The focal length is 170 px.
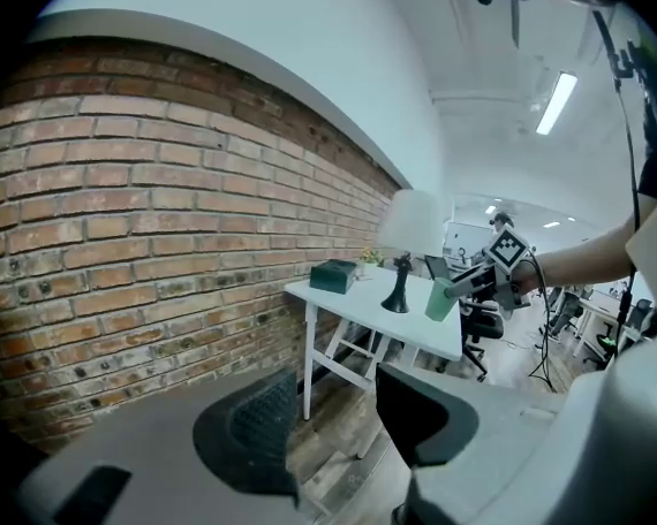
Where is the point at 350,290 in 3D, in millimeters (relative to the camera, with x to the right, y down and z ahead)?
(88, 111, 677)

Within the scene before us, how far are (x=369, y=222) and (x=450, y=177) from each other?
2.941 meters

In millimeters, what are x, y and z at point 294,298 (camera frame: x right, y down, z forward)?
(-154, 162, 766)

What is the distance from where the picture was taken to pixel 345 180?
0.870m

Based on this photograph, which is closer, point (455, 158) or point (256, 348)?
point (256, 348)

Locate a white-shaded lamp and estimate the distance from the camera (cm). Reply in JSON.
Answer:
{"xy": [400, 240], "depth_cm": 43.8}

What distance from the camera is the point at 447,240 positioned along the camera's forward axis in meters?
3.699

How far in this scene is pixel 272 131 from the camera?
525mm

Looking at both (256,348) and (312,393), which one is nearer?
(256,348)

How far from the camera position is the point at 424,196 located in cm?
42.2

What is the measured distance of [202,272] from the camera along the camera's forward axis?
456 mm

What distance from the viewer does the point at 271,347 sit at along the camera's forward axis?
70.7 centimetres

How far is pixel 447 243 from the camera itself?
3693mm

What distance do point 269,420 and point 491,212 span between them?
493.2 centimetres

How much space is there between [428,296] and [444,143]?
304.3 cm

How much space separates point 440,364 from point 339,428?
3.443 feet

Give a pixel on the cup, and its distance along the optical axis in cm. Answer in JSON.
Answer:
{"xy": [439, 298], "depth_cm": 34.4}

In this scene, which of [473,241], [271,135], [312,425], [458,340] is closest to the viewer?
[458,340]

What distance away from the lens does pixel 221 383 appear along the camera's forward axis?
2.69 inches
